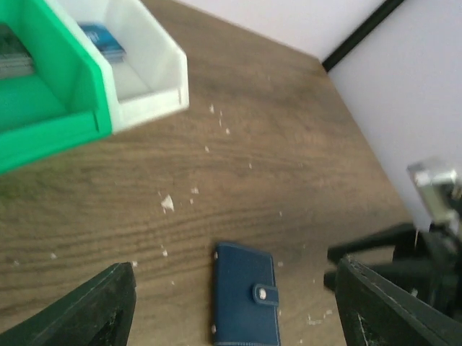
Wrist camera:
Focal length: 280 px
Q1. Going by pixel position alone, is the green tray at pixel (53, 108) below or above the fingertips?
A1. Above

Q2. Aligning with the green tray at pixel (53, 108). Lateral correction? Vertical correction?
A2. 7.6 in to the left, 0.4 in up

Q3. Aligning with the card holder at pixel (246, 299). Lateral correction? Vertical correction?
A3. 0.5 in to the right, 6.7 in down

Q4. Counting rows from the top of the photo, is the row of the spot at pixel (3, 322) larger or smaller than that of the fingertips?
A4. Larger

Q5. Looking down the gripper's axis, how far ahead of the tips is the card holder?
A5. Roughly 5.6 in

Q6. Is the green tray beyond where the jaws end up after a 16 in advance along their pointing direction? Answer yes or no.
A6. No

